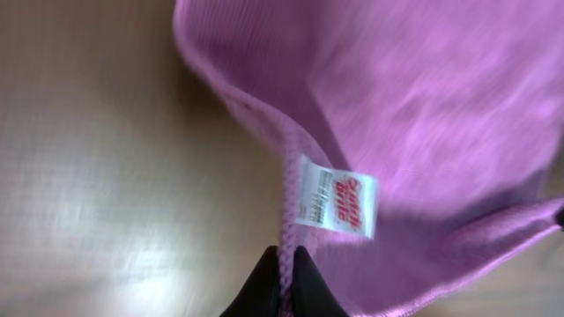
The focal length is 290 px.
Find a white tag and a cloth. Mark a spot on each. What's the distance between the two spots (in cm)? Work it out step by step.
White tag: at (337, 192), depth ≈ 16.9 cm
Cloth: at (402, 88), depth ≈ 17.2 cm
Difference across the image ≈ 7.4 cm
Depth difference = 17.2 - 16.9 = 0.3 cm
Straight-line distance = sqrt(difference across the image^2 + depth difference^2) = sqrt(7.4^2 + 0.3^2) = 7.4 cm
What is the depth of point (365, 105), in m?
0.168
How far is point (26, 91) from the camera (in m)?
0.113
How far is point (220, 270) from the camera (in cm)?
16.6
